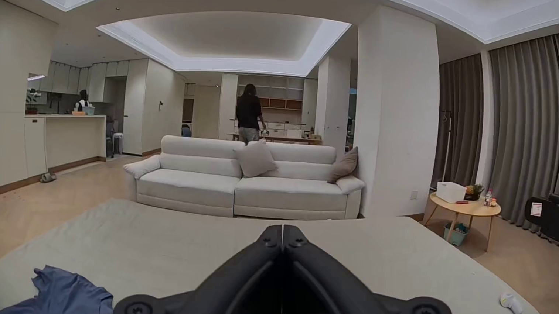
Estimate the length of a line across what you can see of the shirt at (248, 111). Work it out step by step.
Real size: about 56.2 cm
Opposite edges: (248, 95), (248, 127)
Size in pixels = 127 - 95 = 32 px
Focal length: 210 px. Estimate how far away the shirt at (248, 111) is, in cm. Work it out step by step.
Depth = focal length * real size / size in pixels = 210 * 56.2 / 32 = 368.8 cm
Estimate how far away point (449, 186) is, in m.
1.606
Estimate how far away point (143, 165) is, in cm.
212.0
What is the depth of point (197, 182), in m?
2.085
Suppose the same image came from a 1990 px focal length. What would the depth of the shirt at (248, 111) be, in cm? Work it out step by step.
Depth = focal length * real size / size in pixels = 1990 * 56.2 / 32 = 3494.9 cm
